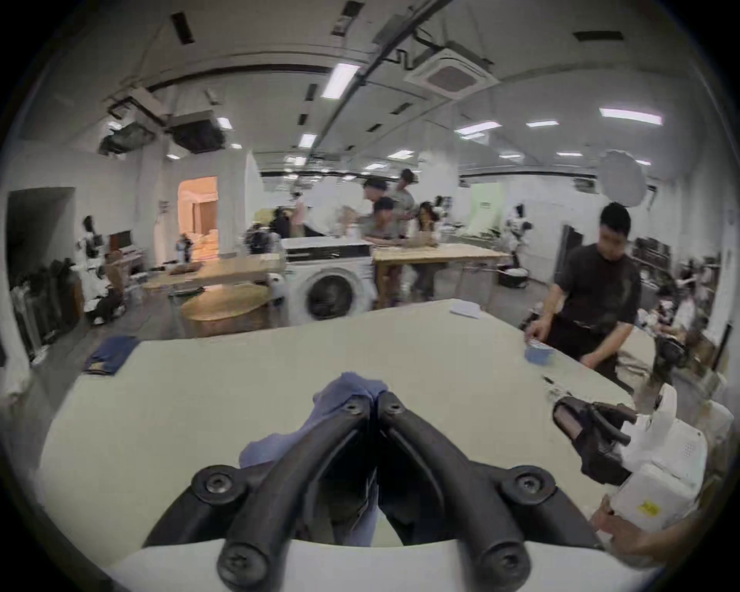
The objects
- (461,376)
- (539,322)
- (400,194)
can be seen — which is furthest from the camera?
(400,194)

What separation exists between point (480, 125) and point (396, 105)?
376.3cm

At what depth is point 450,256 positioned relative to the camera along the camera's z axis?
174.7cm

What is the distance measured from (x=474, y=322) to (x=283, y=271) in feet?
3.59

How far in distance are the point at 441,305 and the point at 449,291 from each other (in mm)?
2268

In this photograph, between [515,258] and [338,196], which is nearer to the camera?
[338,196]

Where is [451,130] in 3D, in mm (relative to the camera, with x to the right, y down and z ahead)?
(2577, -5305, 5382)

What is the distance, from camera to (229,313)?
4.202 ft

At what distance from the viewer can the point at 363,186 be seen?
182.0 centimetres

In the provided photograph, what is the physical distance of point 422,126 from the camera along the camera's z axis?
5519mm

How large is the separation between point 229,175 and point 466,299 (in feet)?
20.03

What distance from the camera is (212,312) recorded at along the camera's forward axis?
1.28 metres

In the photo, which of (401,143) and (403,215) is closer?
(403,215)

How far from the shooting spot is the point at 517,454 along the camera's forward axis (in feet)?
1.09

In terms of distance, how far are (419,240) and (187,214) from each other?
6122mm

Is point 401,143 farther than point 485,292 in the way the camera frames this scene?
Yes

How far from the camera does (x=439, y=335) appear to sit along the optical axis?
0.85 metres

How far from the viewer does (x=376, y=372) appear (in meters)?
0.64

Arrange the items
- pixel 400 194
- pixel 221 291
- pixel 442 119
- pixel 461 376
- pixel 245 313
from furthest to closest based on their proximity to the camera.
1. pixel 442 119
2. pixel 400 194
3. pixel 221 291
4. pixel 245 313
5. pixel 461 376

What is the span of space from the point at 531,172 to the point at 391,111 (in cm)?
577.4

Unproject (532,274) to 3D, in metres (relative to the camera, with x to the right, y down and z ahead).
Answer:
(3.450, -0.472, 3.827)

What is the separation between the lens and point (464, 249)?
7.264 ft

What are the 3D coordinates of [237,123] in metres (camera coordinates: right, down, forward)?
(-4.651, -6.054, 5.148)
